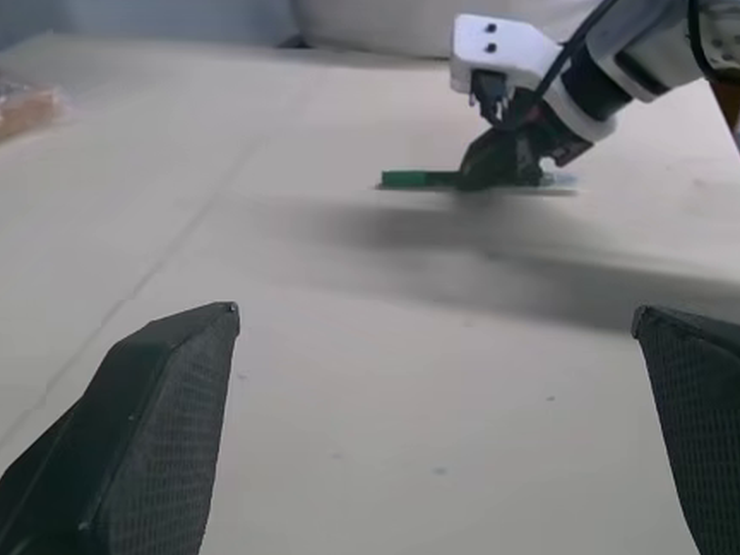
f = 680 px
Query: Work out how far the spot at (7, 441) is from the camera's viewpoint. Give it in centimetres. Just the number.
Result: 31.3
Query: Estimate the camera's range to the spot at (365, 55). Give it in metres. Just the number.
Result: 0.778
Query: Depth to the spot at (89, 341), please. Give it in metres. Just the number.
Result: 0.367
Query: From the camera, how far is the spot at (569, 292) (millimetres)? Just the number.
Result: 399
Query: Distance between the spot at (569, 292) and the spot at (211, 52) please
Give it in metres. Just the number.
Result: 0.569
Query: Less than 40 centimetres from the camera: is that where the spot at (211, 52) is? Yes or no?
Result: No.
